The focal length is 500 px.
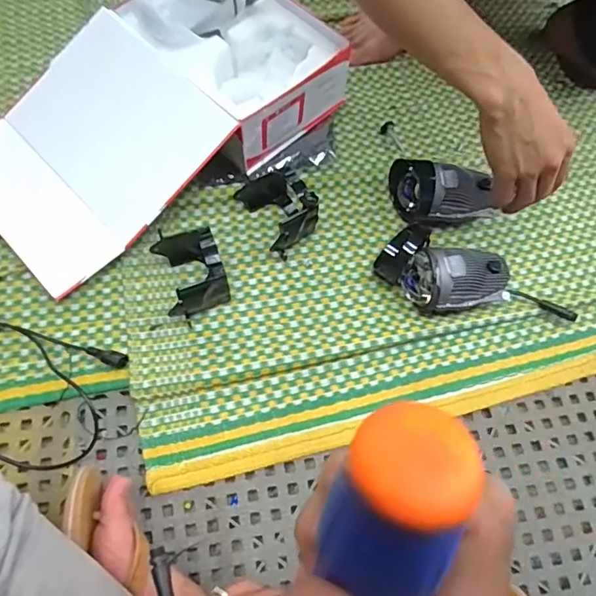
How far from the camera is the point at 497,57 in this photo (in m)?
0.470

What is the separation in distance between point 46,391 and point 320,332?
320 mm

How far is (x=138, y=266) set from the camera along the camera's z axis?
0.640 metres

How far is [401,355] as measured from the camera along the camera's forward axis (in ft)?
2.000

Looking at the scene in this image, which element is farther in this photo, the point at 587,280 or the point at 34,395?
the point at 587,280

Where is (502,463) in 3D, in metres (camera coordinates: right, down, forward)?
(0.231, 0.187, 0.564)

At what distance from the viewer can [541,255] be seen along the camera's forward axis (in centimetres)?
68.1

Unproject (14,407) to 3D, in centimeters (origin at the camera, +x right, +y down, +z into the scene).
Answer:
(-31.7, 12.2, 55.9)

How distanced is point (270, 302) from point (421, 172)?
258 mm

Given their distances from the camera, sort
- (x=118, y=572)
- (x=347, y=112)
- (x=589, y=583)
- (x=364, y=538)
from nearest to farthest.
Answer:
(x=364, y=538) < (x=118, y=572) < (x=589, y=583) < (x=347, y=112)

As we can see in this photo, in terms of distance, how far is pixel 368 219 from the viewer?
2.269 ft

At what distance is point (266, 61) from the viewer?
0.735m

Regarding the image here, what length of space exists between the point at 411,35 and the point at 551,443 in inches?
18.47

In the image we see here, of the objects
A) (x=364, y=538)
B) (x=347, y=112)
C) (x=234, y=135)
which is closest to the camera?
(x=364, y=538)

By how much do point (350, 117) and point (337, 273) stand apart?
274 mm

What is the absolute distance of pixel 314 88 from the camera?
2.240 feet

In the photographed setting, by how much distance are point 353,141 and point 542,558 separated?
0.580 m

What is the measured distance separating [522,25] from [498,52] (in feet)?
1.778

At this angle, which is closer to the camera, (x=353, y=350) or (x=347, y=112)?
(x=353, y=350)

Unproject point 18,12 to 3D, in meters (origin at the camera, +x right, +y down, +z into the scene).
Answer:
(-0.450, -0.461, 0.806)

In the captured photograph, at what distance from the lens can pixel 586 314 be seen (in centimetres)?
64.5

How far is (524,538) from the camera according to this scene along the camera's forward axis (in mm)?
531

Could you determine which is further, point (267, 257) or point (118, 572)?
point (267, 257)
